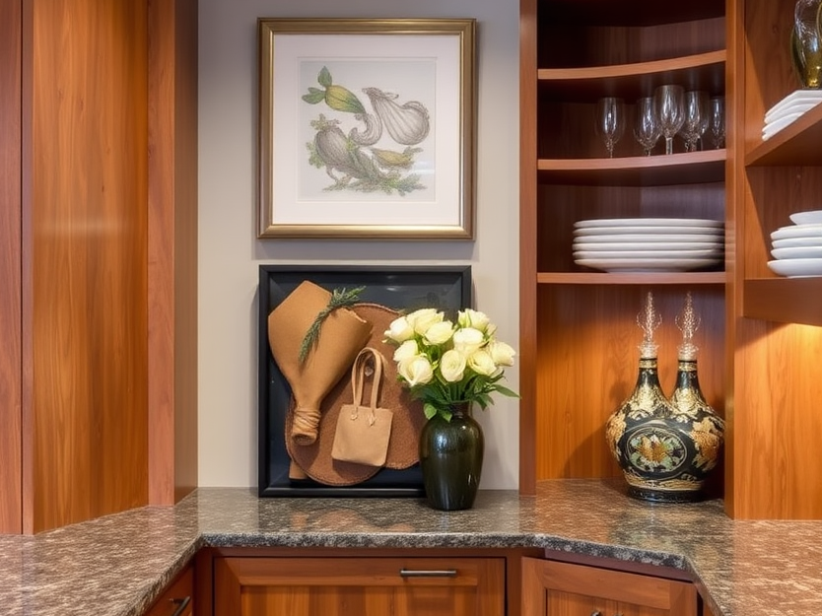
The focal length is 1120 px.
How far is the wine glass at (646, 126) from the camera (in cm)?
293.8
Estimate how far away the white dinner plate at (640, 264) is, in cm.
288.9
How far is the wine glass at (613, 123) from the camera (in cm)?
300.0
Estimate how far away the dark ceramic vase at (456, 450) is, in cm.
275.2
